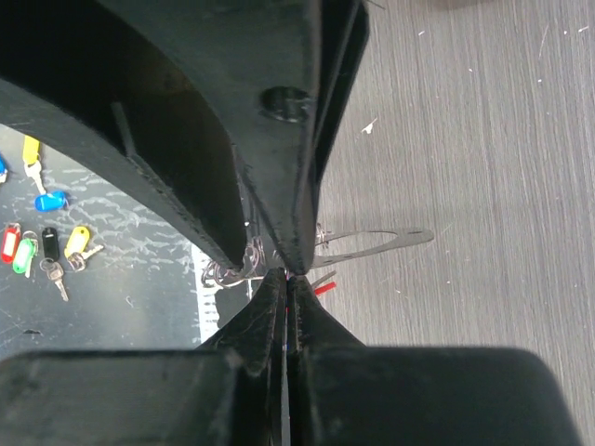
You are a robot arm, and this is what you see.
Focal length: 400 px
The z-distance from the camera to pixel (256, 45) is 4.9 cm.
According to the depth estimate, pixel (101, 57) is 7.3 cm from the camera.
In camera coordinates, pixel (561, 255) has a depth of 43.3 cm.
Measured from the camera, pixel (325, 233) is 47.6 cm away.
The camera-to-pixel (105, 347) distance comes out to 52.2 cm.
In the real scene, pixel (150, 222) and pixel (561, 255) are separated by 48.0 cm, point to point.
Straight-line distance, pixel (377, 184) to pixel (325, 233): 8.3 cm.
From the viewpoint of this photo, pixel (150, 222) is 51.0 cm away.
